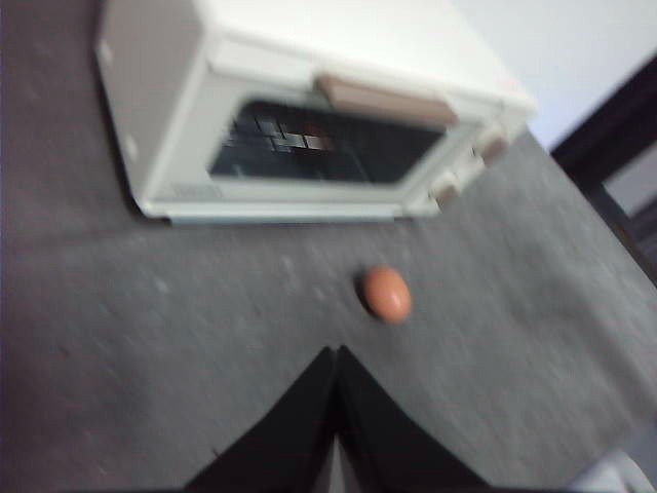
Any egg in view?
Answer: Yes
